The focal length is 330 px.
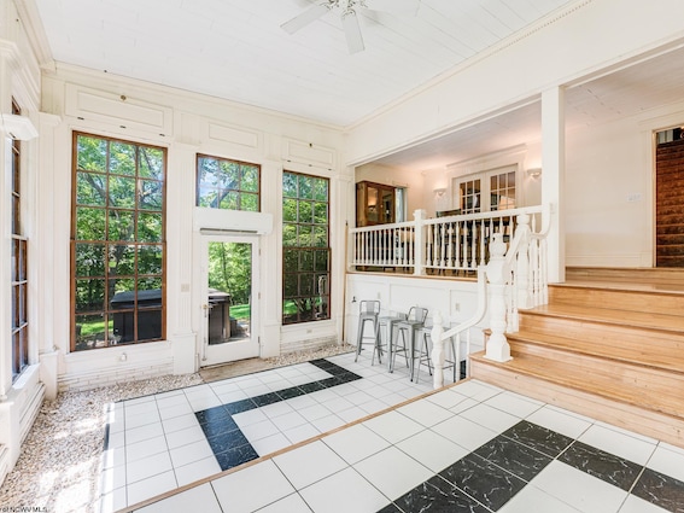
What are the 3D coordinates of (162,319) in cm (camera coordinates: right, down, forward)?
(-252, 88, 479)

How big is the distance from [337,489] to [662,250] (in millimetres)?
6816

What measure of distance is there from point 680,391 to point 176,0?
5020mm

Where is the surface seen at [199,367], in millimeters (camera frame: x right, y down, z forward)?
(-2080, 1632, 4975)

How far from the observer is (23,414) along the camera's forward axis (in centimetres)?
312

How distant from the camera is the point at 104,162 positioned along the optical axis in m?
4.52

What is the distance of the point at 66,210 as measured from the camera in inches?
167

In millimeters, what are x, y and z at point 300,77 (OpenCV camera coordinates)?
(-540, -2398, 4490)

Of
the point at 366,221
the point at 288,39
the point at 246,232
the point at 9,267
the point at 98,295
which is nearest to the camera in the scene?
the point at 9,267

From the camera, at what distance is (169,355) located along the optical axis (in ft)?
15.7

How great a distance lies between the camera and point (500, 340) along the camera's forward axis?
279 centimetres

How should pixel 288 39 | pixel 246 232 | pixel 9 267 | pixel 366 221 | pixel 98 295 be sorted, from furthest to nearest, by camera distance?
pixel 366 221 > pixel 246 232 > pixel 98 295 > pixel 288 39 > pixel 9 267

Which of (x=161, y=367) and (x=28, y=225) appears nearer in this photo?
(x=28, y=225)

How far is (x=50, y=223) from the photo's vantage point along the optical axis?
13.5ft

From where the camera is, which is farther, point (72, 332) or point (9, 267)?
point (72, 332)

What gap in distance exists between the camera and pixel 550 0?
3.09 m

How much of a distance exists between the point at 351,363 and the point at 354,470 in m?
3.47

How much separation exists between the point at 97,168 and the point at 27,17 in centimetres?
164

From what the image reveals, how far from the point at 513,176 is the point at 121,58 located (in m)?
6.47

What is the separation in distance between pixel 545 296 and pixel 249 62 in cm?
439

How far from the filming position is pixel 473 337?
4.16m

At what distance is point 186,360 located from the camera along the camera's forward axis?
483 cm

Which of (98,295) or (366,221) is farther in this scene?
(366,221)
